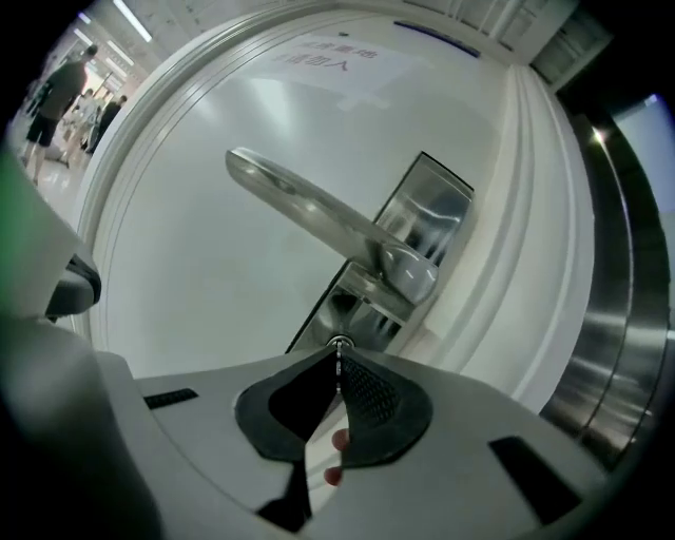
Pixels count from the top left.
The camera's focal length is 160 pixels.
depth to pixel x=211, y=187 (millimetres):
143
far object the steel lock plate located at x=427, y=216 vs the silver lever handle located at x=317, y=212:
steel lock plate
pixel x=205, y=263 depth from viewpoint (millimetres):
140
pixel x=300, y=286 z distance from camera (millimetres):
134
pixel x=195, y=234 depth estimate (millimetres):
142
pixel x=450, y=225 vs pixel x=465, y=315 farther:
pixel x=450, y=225
